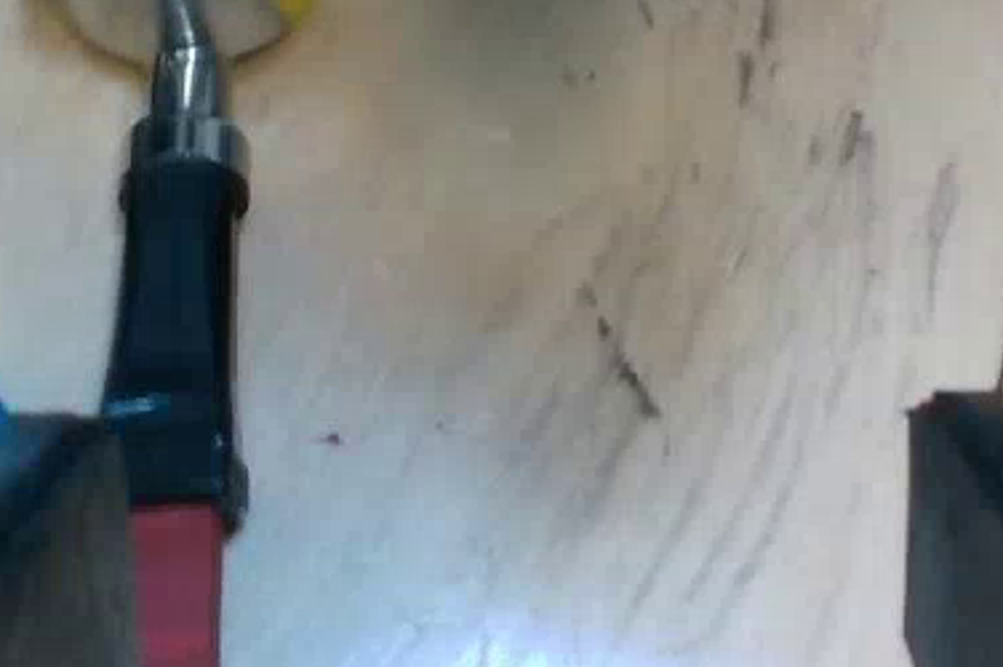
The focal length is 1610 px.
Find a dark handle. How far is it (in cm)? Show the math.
Location: (185, 204)
Opposite edges: (116, 328), (233, 329)
Size in pixels = √((233 − 116)² + (329 − 328)²) = 117 px
True size ≈ 2.2 cm
Distance = focal length × true size ÷ size in pixels = 1610 × 2.2 ÷ 117 = 30.3 cm
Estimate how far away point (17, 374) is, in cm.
32.2
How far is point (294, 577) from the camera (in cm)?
30.7
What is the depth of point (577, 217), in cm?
34.7
